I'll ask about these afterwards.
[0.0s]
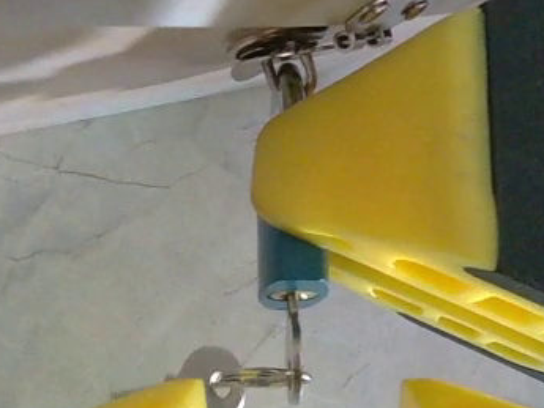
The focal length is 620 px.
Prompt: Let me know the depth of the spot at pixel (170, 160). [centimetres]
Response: The camera is 15.7 cm from the spot at pixel (170, 160).

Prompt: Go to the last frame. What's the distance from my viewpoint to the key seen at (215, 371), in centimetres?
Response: I'd estimate 15.3 cm.

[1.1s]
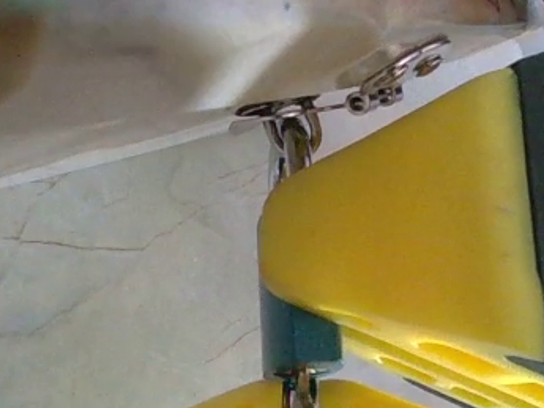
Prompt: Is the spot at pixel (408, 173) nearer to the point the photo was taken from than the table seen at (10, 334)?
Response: Yes

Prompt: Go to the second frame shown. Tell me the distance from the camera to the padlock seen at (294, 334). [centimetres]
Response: The depth is 9.1 cm.

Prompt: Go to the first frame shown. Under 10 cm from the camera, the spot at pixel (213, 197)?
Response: No

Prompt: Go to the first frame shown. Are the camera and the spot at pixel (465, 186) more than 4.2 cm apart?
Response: Yes

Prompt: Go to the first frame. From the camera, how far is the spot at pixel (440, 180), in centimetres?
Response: Its depth is about 7.5 cm.

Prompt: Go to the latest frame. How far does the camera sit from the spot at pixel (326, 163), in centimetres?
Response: Its depth is about 8.1 cm.

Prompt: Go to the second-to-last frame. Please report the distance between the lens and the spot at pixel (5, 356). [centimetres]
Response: Its depth is about 11.5 cm.

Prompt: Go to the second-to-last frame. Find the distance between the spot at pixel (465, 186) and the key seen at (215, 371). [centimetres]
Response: 9.8 cm or so.

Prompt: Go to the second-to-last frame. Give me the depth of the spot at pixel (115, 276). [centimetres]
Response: Around 13.7 cm.

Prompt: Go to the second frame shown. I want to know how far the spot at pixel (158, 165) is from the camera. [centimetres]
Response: Close to 15.0 cm.

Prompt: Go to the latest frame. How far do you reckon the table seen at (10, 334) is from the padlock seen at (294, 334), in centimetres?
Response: About 5.3 cm apart.

